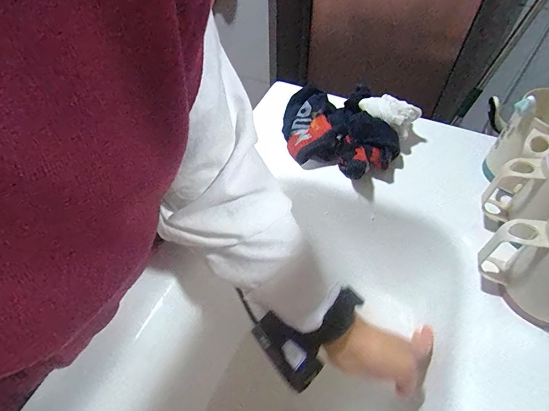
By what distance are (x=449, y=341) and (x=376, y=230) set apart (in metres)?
0.159

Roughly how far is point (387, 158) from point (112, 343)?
0.377 m

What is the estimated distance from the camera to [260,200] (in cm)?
29.0

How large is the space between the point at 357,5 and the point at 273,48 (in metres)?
0.342

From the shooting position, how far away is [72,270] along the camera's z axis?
20.4 cm

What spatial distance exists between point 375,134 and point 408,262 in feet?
0.561

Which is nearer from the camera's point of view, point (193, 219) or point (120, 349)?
point (193, 219)

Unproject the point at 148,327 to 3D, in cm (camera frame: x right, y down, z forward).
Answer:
(-13.6, 13.2, 36.0)

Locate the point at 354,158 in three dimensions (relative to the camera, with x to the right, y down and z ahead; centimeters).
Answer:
(10.1, -5.9, 42.2)

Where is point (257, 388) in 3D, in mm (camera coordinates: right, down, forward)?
(-23, 240, 436)

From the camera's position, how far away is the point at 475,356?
0.389m

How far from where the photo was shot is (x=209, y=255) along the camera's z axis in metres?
0.307

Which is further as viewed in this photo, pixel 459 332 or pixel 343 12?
pixel 343 12

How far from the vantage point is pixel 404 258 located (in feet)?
1.426

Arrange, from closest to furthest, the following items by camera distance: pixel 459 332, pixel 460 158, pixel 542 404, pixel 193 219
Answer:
pixel 193 219
pixel 542 404
pixel 459 332
pixel 460 158

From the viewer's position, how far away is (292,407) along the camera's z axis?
1.381 ft

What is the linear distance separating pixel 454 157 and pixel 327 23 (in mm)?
1145

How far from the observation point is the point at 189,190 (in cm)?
26.9

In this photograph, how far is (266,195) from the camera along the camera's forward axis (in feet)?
0.966

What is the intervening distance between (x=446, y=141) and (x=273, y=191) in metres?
0.309

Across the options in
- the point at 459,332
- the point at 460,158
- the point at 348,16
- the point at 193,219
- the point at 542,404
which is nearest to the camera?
the point at 193,219

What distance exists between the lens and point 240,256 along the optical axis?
29.7 centimetres

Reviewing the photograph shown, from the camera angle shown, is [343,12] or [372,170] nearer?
[372,170]
